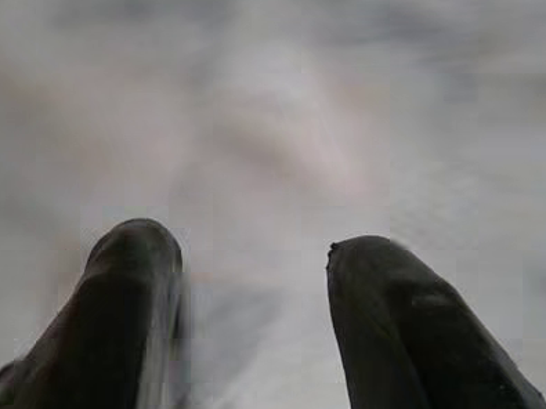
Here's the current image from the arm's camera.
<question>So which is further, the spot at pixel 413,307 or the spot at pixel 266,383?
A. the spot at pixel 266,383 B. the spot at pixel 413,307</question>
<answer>A.</answer>
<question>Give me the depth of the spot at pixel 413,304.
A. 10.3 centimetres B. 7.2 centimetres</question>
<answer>B.</answer>
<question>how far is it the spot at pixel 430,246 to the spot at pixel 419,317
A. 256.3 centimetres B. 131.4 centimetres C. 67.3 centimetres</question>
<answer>C.</answer>
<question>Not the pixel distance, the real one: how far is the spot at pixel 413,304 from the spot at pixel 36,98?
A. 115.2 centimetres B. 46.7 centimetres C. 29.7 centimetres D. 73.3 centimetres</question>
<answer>D.</answer>
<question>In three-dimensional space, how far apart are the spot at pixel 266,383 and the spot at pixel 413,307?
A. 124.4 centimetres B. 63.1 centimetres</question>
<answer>B.</answer>
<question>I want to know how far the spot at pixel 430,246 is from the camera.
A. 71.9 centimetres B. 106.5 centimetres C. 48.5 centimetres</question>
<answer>A.</answer>
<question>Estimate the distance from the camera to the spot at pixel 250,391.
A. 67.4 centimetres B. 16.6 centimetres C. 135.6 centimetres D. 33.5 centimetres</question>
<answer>A.</answer>
